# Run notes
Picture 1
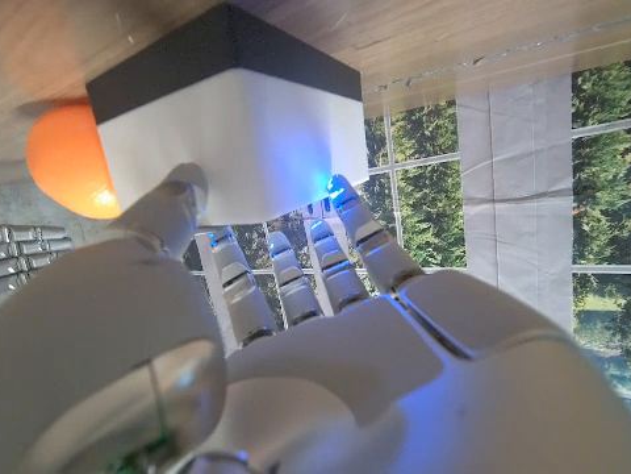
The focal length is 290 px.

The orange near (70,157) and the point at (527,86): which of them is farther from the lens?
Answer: My answer is the point at (527,86).
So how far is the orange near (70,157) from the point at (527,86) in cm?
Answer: Around 59.2 cm.
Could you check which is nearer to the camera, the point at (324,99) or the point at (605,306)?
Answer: It's the point at (324,99).
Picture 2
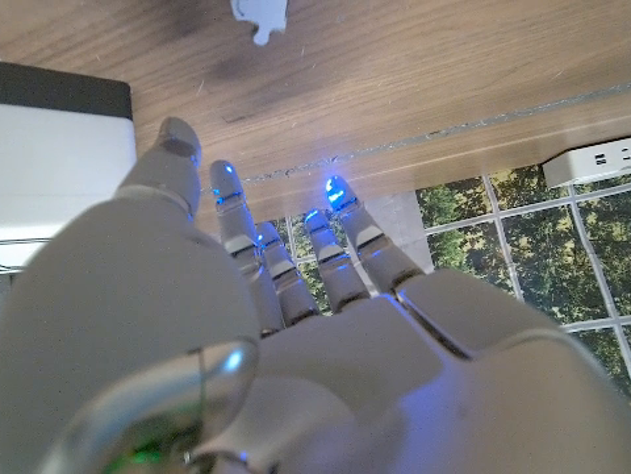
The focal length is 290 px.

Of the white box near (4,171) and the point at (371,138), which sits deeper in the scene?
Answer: The point at (371,138) lies farther out.
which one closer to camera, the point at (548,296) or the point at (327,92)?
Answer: The point at (327,92) sits closer.
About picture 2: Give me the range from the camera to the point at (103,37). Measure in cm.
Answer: Roughly 14.2 cm.
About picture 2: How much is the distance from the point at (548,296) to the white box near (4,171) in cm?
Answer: About 69.8 cm, straight-line.
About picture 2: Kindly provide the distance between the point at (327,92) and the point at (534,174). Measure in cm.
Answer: Straight line: 51.6 cm.
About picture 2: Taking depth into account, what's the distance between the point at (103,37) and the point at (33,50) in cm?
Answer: Best guess: 3.6 cm.
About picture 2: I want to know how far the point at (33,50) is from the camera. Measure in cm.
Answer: It's about 14.0 cm away.
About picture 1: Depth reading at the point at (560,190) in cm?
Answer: It's 48.9 cm away.
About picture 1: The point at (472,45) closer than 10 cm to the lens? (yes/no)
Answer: no
